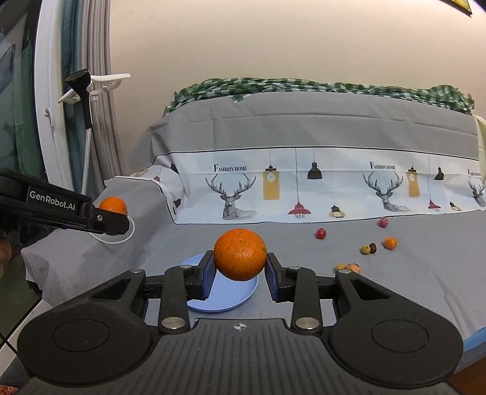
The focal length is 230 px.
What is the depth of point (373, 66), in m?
0.776
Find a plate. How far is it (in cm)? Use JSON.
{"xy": [228, 294], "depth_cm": 45.9}
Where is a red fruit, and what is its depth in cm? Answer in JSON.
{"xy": [321, 232], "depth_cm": 62.7}
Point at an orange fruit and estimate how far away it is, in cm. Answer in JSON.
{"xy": [240, 251], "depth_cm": 12.7}
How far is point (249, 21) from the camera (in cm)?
79.6
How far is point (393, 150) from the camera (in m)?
0.741
